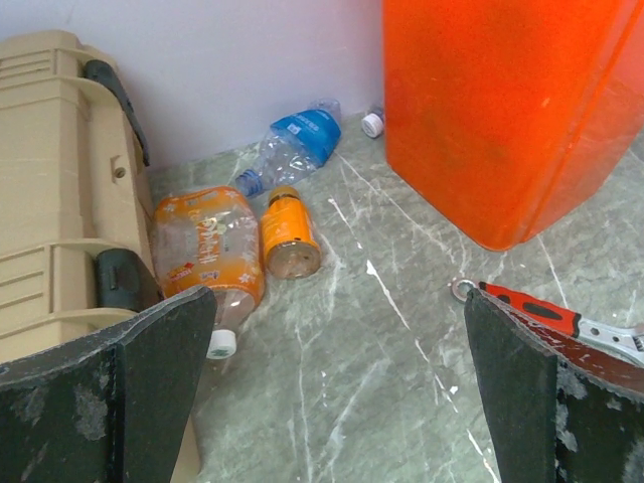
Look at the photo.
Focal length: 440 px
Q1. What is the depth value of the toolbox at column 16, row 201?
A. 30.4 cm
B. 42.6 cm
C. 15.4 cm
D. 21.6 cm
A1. A

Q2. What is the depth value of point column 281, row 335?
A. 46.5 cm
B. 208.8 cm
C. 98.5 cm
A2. A

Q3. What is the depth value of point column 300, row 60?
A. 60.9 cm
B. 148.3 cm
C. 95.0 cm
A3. A

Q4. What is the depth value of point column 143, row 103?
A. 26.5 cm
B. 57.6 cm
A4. B

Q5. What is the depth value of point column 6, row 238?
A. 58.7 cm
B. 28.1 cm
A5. B

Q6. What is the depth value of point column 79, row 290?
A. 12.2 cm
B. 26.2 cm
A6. B

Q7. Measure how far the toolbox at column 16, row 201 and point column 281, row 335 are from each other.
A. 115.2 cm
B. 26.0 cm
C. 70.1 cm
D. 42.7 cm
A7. B

